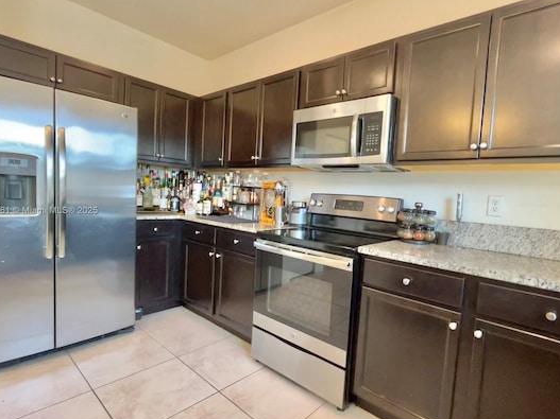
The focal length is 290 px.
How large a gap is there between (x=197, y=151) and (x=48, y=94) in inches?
55.4

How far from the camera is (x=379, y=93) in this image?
5.80 feet

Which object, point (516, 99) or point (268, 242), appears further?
point (268, 242)

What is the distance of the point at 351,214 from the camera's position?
6.86 feet

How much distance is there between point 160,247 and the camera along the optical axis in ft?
9.12

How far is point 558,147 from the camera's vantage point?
47.2 inches

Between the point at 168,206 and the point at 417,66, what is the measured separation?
267cm

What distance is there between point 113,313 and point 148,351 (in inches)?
16.6

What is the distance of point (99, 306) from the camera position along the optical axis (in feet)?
7.39

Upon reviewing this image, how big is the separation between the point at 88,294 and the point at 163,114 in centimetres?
177

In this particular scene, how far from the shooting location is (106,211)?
2231 mm

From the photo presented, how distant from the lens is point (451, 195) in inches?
69.6

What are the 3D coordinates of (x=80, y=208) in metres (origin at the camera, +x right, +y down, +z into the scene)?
(-1.35, -0.01, 2.12)

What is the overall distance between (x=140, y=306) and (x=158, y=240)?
59 centimetres

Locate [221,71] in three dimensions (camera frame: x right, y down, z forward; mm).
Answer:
(-679, -1638, 3569)

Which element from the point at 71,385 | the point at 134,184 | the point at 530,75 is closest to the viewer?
the point at 530,75

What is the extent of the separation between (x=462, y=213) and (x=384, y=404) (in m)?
1.16

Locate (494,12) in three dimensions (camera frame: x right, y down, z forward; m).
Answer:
(1.05, -0.96, 1.36)

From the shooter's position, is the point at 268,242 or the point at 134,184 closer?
the point at 268,242

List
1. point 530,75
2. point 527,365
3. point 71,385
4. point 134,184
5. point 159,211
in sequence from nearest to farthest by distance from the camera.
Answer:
point 527,365
point 530,75
point 71,385
point 134,184
point 159,211

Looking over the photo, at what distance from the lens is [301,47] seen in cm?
270

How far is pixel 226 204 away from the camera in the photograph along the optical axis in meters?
3.13
